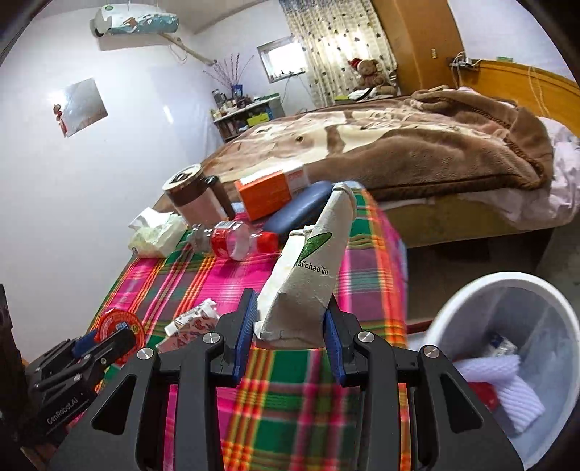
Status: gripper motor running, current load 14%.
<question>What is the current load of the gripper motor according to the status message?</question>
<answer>The current load of the gripper motor is 14%.</answer>
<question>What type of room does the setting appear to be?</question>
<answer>A bedroom</answer>
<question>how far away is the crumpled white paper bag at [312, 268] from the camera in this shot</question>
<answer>10.6 centimeters</answer>
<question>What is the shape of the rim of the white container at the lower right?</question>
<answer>Round</answer>
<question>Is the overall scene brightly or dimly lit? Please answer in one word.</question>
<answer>Brightly</answer>
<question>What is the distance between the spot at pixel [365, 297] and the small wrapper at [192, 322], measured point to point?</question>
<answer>18.6 centimeters</answer>
